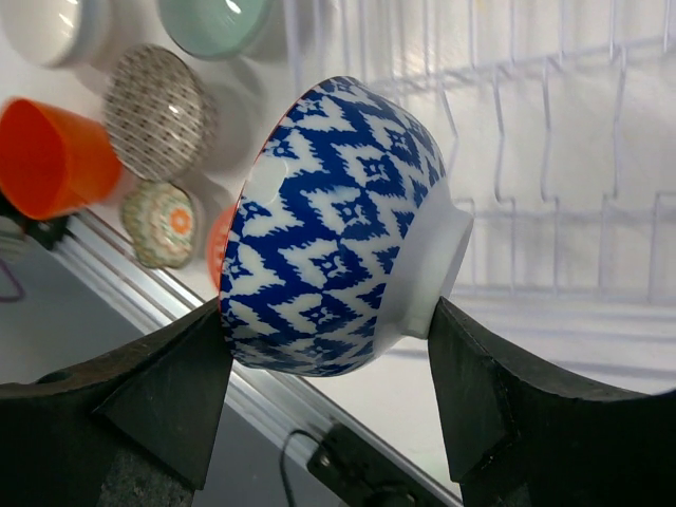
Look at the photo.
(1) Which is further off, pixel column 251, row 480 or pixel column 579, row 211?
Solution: pixel column 251, row 480
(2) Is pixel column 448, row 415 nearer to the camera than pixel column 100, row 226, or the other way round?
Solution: pixel column 448, row 415
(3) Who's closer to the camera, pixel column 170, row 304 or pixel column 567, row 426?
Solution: pixel column 567, row 426
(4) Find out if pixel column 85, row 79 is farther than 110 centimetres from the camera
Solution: no
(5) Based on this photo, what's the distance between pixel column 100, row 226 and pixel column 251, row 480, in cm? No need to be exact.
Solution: around 35 centimetres
